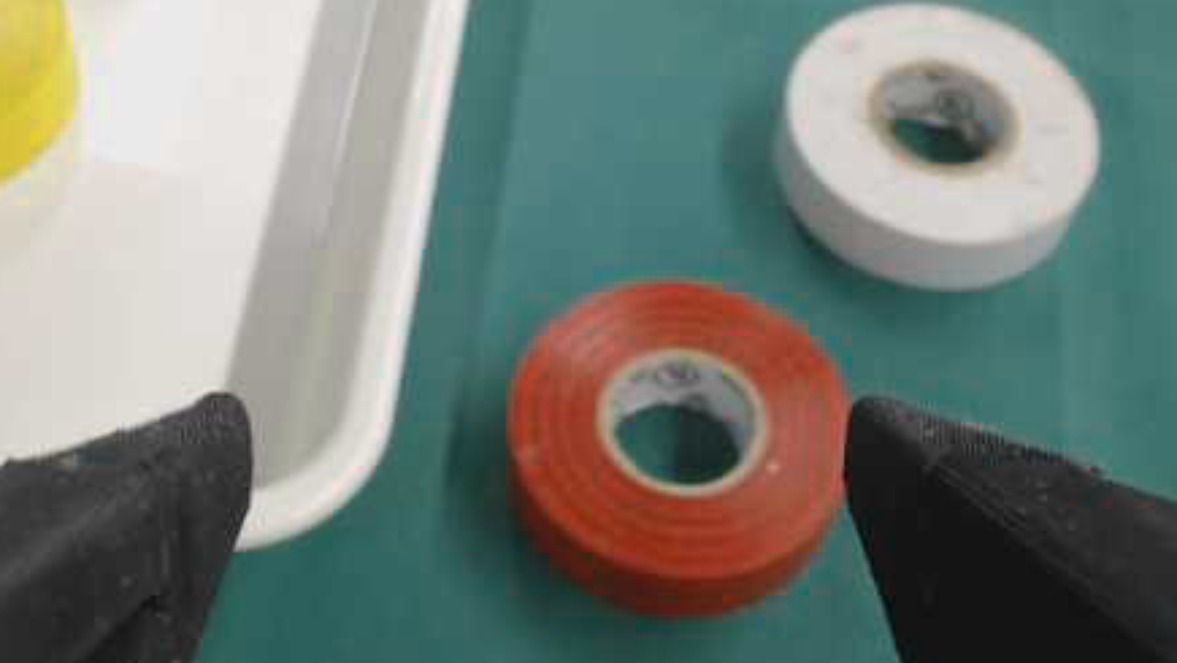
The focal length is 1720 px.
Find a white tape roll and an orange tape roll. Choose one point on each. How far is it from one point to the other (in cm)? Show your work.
White tape roll: at (888, 74), depth ≈ 42.2 cm
Orange tape roll: at (666, 547), depth ≈ 34.5 cm
Difference across the image ≈ 12.4 cm
Depth difference = 42.2 - 34.5 = 7.7 cm
Total distance = sqrt(difference across the image^2 + depth difference^2) = sqrt(12.4^2 + 7.7^2) = 14.6 cm
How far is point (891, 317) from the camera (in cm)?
40.4
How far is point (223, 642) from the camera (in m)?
0.35
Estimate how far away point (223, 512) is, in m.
0.16
